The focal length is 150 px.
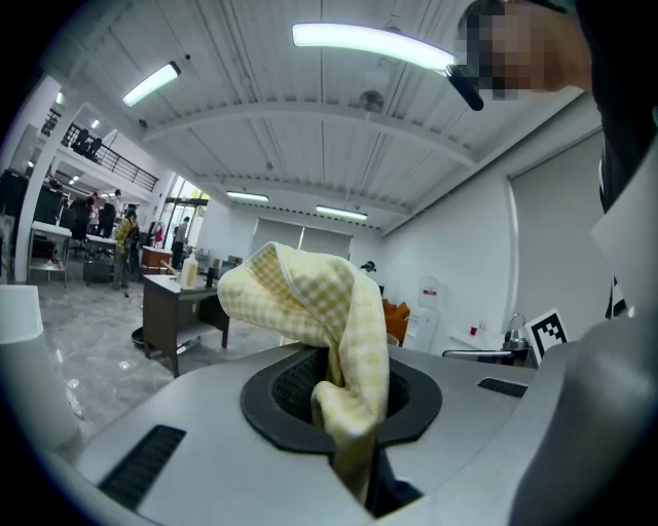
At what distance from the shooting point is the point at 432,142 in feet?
4.08

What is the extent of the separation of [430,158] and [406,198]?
118.1cm

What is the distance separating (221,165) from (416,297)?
4780mm

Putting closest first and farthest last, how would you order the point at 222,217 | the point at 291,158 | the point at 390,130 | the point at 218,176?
the point at 390,130 → the point at 291,158 → the point at 218,176 → the point at 222,217

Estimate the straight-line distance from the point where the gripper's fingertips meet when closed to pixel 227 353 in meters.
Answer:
1.91

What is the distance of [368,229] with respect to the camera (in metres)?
4.38

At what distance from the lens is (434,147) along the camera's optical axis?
129.1 cm

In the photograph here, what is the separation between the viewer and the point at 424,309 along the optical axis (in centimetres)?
195.7

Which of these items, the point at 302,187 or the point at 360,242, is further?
the point at 360,242

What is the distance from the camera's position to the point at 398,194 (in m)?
2.79

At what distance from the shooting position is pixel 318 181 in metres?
2.92

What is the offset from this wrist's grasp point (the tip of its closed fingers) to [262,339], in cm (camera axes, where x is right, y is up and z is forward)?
(-93.6, -98.5, 177.8)

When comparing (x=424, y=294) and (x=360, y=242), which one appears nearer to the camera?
(x=424, y=294)

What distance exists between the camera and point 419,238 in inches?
113.46

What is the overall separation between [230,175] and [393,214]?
156.51 inches

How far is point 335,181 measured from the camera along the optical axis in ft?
9.25

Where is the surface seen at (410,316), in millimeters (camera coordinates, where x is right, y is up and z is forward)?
(1222, -825, 2163)

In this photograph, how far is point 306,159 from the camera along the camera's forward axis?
90.84 inches

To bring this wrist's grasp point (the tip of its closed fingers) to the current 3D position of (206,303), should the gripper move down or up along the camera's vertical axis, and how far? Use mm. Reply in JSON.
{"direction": "down", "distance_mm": 402}

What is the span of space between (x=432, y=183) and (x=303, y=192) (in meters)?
2.47

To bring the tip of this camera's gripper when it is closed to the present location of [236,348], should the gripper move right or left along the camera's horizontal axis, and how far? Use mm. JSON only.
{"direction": "left", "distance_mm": 1096}

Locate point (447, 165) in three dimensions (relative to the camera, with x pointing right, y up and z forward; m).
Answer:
(1.660, 1.391, 1.686)

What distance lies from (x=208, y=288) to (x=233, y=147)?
2.50 meters

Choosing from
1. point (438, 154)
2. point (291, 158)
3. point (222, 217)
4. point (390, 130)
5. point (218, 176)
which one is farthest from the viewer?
point (222, 217)

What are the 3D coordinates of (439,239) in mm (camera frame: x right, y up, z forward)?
(1803, 391, 2266)

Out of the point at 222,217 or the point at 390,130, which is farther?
the point at 222,217

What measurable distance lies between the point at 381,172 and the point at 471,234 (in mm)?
1648
